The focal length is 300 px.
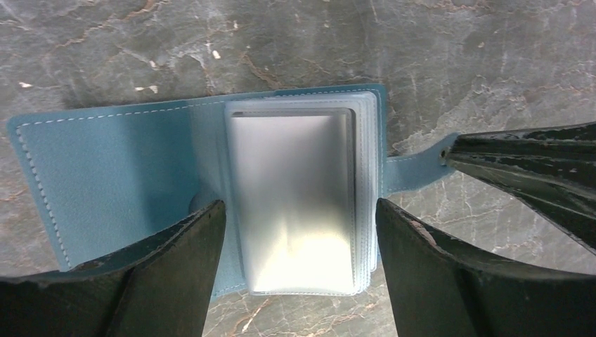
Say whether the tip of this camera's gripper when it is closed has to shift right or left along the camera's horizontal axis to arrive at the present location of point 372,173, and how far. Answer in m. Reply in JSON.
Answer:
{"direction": "right", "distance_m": 0.033}

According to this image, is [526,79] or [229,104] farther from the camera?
[526,79]

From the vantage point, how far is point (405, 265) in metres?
0.11

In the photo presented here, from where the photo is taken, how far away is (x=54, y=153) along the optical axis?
124 mm

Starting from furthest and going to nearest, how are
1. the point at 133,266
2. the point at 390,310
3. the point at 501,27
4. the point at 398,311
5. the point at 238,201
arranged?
the point at 390,310 > the point at 501,27 > the point at 238,201 > the point at 398,311 > the point at 133,266

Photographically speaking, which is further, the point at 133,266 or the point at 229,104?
the point at 229,104

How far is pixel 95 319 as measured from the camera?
57 millimetres

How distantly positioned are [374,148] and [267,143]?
47 millimetres

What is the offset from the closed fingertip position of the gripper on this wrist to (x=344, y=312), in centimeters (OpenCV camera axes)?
(2.8, 7.2, 4.4)

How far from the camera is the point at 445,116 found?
17.8 centimetres

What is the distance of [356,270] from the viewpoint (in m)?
0.14

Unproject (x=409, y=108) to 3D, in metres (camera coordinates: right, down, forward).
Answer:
(0.060, -0.034, 0.170)

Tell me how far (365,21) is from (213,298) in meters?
0.17

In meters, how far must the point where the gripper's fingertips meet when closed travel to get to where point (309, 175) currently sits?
0.02

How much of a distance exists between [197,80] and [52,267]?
11.0 centimetres

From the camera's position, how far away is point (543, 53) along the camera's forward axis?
18.7 centimetres

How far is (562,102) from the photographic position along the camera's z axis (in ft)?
0.66

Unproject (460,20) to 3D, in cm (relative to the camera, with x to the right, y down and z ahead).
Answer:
(8.7, -8.2, 16.6)

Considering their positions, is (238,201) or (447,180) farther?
(447,180)

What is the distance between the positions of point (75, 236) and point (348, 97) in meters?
0.14

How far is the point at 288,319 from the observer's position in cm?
18.3

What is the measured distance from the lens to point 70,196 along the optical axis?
0.13m

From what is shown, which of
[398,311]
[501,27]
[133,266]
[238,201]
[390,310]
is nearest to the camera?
[133,266]

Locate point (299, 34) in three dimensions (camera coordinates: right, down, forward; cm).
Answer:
(-0.2, -6.5, 14.5)

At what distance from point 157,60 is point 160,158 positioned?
43mm

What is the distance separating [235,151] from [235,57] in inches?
1.77

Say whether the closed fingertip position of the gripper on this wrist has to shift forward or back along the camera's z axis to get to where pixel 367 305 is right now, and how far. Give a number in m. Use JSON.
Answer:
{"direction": "forward", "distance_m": 0.048}
